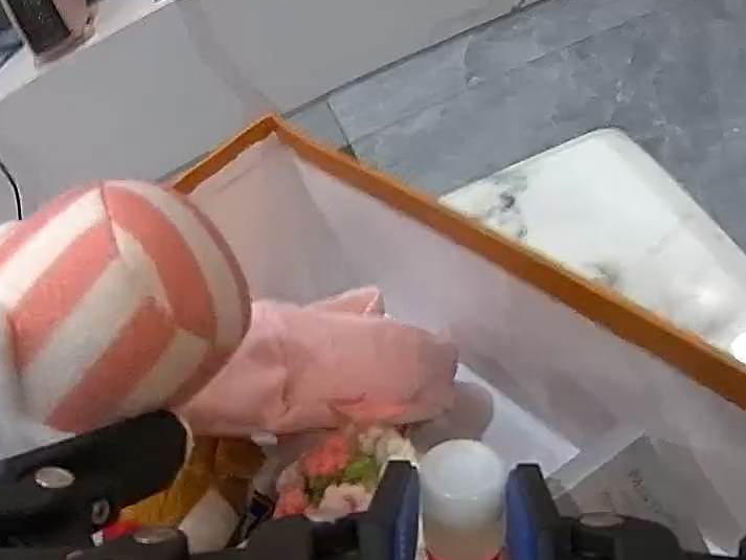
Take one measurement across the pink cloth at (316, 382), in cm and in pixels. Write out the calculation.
Physical span ~ 4.1 cm
Opposite edges: (308, 304), (323, 440)
Span in pixels = sqrt((323 - 308)**2 + (440 - 304)**2) = 137 px
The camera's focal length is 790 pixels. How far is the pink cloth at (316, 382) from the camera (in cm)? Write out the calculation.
Depth = focal length * physical span / span in pixels = 790 * 4.1 / 137 = 23.6 cm
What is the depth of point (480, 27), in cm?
143.2
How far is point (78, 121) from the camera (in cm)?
125.0
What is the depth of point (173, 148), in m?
1.35
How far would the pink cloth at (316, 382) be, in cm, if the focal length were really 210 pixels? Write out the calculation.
Depth = focal length * physical span / span in pixels = 210 * 4.1 / 137 = 6.3 cm
